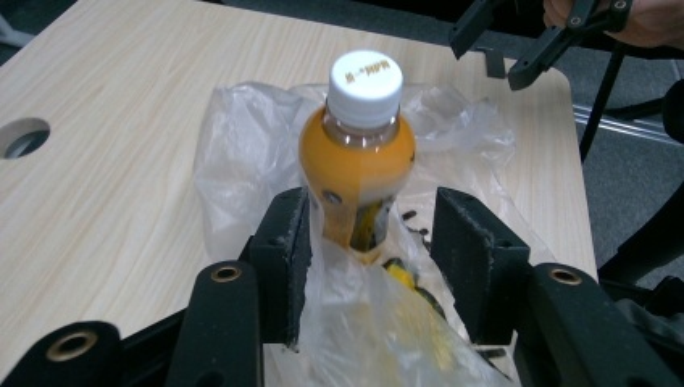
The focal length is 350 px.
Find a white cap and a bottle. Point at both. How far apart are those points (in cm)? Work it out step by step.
White cap: pixel (367, 79), depth ≈ 13.7 cm
Bottle: pixel (357, 141), depth ≈ 15.3 cm
Offset in the image plane ≈ 2.2 cm
Depth offset = 15.3 − 13.7 = 1.6 cm
Total distance = √(offset in the image plane² + depth offset²) = √(2.2² + 1.6²) = 2.7 cm
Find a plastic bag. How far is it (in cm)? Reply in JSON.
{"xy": [378, 341], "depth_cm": 23.5}
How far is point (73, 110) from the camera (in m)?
0.343
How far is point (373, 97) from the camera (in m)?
0.134
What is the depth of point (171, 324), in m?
0.064
